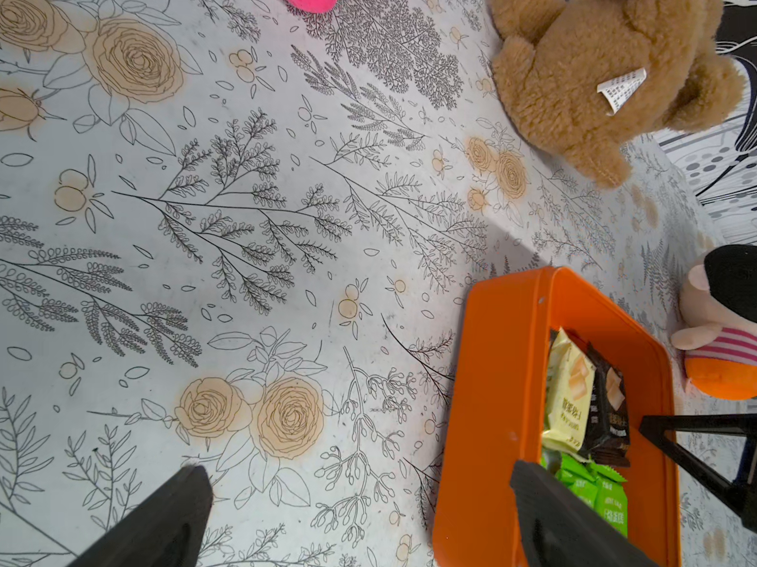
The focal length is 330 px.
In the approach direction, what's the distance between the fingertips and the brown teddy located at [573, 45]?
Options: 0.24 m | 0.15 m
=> 0.24 m
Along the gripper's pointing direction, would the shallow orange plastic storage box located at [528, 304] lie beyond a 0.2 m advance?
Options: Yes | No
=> No
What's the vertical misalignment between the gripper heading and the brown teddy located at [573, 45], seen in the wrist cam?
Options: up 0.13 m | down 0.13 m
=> up 0.13 m
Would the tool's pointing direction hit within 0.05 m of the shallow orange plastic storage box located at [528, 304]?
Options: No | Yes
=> No
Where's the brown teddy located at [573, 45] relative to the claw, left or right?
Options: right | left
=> right
